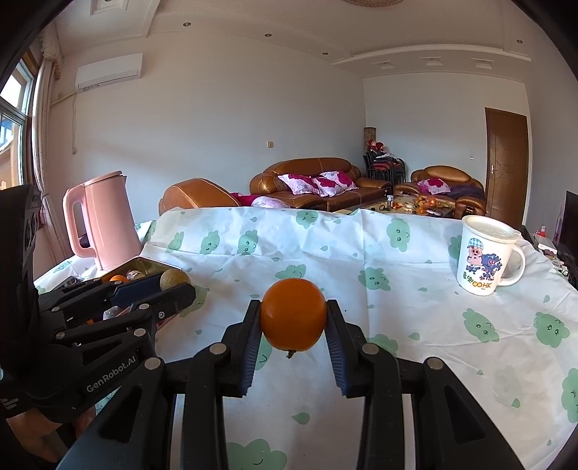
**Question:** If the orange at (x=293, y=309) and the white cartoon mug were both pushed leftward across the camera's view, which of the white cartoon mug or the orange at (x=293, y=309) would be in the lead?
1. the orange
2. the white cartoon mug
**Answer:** 1.

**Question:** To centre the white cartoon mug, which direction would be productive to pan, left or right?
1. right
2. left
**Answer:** 1.

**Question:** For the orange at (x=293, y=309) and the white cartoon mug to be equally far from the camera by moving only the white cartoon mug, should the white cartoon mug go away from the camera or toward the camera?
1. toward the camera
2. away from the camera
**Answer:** 1.

